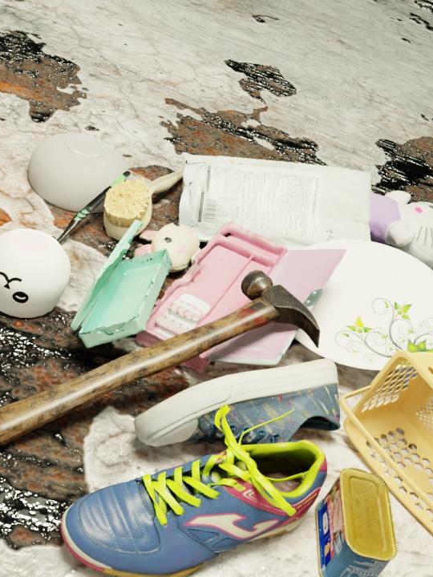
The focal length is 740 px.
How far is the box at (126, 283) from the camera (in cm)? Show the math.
Edge pixels: (143, 225), (79, 337)
True size across the line of sight ≈ 14.0 cm
Apparent size = √((143 − 79)² + (337 − 225)²) = 129 px
Distance from the camera = focal length × true size / apparent size = 740 × 14.0 / 129 = 80.3 cm
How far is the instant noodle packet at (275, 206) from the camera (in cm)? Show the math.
Edge pixels: (180, 196), (370, 209)
True size across the line of sight ≈ 26.4 cm
Apparent size = √((370 − 180)² + (209 − 196)²) = 190 px
Distance from the camera = focal length × true size / apparent size = 740 × 26.4 / 190 = 102.8 cm
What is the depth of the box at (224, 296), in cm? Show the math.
Edge pixels: (137, 341), (344, 251)
True size across the line of sight ≈ 26.4 cm
Apparent size = √((344 − 137)² + (341 − 251)²) = 226 px
Distance from the camera = focal length × true size / apparent size = 740 × 26.4 / 226 = 86.4 cm
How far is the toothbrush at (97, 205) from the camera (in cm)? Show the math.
Edge pixels: (57, 239), (130, 174)
True size across the line of sight ≈ 12.3 cm
Apparent size = √((130 − 57)² + (239 − 174)²) = 98 px
Distance from the camera = focal length × true size / apparent size = 740 × 12.3 / 98 = 92.9 cm
